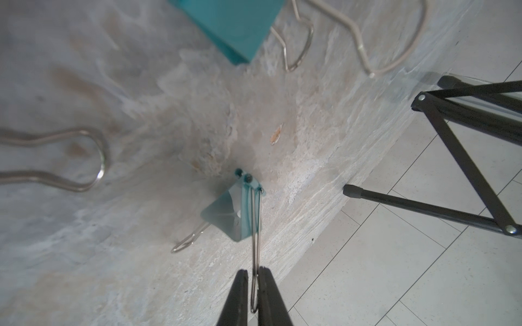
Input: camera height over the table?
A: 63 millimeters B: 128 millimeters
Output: A
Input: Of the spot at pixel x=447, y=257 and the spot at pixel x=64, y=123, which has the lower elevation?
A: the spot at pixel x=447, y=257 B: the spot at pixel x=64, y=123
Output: B
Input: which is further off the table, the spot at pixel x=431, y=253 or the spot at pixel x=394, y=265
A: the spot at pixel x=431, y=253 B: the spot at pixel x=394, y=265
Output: A
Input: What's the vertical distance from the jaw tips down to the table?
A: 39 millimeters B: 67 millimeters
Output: A
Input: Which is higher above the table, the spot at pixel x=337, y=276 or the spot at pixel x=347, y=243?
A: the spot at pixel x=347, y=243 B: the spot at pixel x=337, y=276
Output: B
